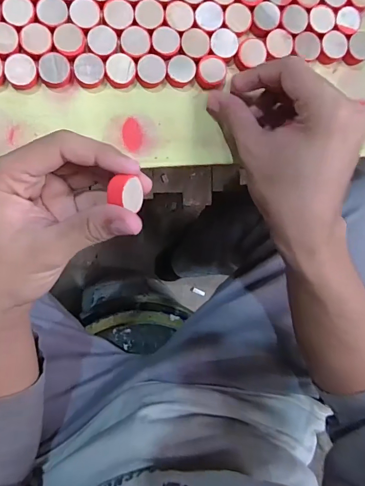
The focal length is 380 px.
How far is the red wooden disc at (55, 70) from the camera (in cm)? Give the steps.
Endpoints: (54, 52), (54, 88)
Actual size ≈ 2.6 cm
Apparent size = 88 - 52 = 36 px
Distance = focal length × actual size / apparent size = 380 × 2.6 / 36 = 27.4 cm
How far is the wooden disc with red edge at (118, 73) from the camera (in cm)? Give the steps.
Endpoints: (120, 52), (120, 88)
Actual size ≈ 2.7 cm
Apparent size = 88 - 52 = 36 px
Distance = focal length × actual size / apparent size = 380 × 2.7 / 36 = 28.5 cm
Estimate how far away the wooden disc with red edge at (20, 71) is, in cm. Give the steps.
Endpoints: (20, 53), (20, 89)
Actual size ≈ 2.6 cm
Apparent size = 89 - 53 = 36 px
Distance = focal length × actual size / apparent size = 380 × 2.6 / 36 = 27.4 cm
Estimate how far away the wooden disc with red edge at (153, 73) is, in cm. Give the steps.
Endpoints: (151, 53), (151, 88)
Actual size ≈ 2.6 cm
Apparent size = 88 - 53 = 35 px
Distance = focal length × actual size / apparent size = 380 × 2.6 / 35 = 28.2 cm
